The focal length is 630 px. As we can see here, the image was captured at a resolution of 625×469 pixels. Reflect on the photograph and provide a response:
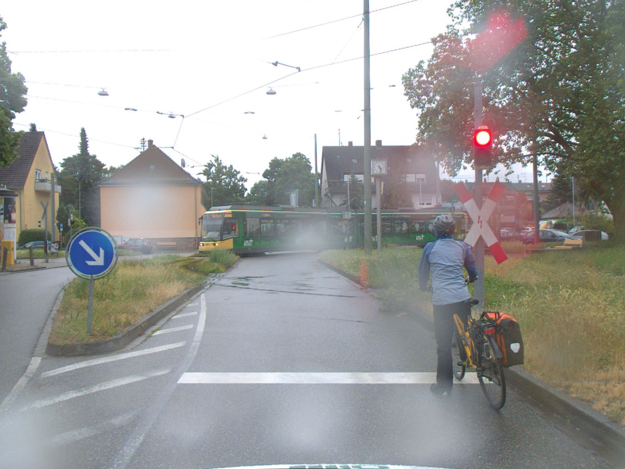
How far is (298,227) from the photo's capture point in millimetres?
46787

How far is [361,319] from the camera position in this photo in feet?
35.7

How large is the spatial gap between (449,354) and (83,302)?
7.37 metres

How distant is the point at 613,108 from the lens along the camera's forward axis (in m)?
28.4

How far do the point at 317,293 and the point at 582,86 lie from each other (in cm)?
2215

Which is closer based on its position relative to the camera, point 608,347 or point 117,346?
point 608,347

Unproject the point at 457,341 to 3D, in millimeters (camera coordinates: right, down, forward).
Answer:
(1414, 988, 6176)

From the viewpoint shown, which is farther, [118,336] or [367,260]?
[367,260]

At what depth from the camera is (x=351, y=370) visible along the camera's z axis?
7082 mm

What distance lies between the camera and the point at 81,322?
875cm

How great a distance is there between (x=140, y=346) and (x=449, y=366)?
4416mm

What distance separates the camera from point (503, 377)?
544 cm

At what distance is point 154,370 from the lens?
8.59 m

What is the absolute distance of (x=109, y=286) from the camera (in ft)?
41.9

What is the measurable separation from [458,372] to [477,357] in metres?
0.25

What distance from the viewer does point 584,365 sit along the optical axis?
6.45m

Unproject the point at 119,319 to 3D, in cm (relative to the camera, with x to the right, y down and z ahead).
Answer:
(-286, 120, 934)

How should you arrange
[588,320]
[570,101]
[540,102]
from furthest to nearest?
[570,101]
[540,102]
[588,320]

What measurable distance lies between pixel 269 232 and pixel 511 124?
56.6 feet

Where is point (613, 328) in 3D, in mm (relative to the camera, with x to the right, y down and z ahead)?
(3225, 957, 6794)

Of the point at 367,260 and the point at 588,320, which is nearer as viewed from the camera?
the point at 588,320

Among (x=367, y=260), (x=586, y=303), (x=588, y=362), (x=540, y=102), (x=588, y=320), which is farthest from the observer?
(x=540, y=102)

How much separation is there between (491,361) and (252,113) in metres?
19.2
